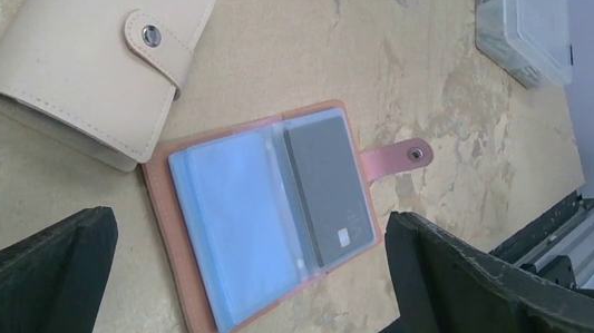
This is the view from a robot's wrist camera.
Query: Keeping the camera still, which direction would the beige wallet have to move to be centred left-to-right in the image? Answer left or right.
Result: right
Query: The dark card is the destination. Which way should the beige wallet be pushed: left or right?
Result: right
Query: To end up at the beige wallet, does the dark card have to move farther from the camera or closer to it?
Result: closer
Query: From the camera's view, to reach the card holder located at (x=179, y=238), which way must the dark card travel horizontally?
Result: left
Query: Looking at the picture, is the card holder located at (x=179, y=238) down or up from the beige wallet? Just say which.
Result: down
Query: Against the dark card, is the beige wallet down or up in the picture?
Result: up
